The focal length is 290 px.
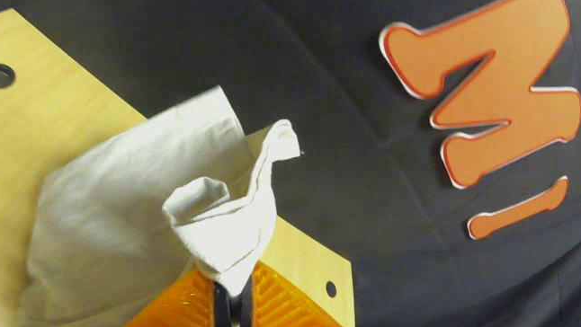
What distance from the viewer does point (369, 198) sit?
53.6 cm

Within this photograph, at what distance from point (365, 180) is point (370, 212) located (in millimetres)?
125

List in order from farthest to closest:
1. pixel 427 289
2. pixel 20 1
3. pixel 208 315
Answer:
pixel 427 289
pixel 20 1
pixel 208 315

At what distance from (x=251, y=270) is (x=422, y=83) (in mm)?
311

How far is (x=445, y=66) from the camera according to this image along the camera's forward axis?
28.9 cm

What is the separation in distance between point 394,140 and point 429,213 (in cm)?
25.7

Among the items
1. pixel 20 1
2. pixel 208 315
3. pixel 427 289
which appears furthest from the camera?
pixel 427 289

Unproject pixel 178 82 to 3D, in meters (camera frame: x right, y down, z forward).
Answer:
(-0.161, -0.135, 0.380)

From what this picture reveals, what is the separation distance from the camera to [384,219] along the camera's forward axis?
595 mm

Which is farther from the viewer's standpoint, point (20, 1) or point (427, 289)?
point (427, 289)

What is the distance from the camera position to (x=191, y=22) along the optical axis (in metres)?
0.30

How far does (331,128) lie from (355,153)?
67 mm

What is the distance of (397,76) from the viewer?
0.32m

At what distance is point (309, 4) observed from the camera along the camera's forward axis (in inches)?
10.33

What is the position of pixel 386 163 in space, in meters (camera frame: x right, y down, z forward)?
(0.156, 0.003, 0.449)

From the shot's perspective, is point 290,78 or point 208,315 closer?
point 208,315

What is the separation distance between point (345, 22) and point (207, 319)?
0.31 m

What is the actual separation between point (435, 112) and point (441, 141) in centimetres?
6.3

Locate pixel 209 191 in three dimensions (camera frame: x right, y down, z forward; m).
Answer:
(-0.039, 0.016, 0.135)

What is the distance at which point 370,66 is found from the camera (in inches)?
12.39

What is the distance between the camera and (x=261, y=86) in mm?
368

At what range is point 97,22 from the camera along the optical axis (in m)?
0.29

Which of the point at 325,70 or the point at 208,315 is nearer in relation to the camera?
the point at 208,315
